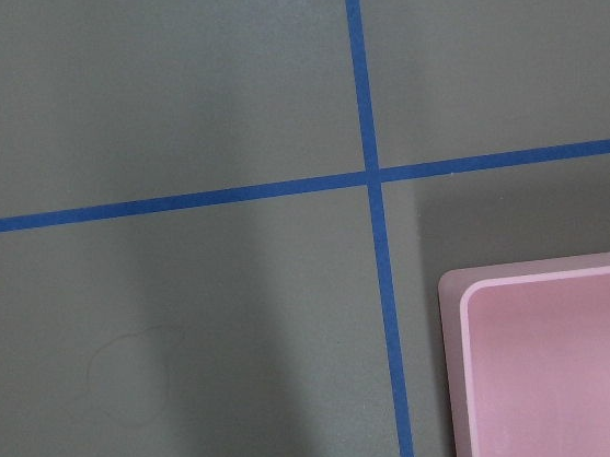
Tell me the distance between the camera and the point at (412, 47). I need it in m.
0.357
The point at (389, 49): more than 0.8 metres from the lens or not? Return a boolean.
False
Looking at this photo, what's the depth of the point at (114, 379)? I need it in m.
0.382
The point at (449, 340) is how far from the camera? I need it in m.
0.331
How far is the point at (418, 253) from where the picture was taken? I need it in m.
0.364
